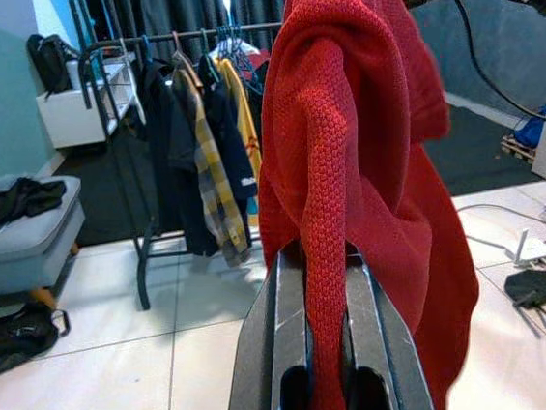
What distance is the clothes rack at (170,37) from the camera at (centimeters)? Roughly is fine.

about 115 centimeters

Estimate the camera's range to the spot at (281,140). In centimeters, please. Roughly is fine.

about 10 centimeters

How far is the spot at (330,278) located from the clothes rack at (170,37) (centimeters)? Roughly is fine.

about 123 centimeters

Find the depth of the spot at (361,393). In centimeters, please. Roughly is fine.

about 7 centimeters

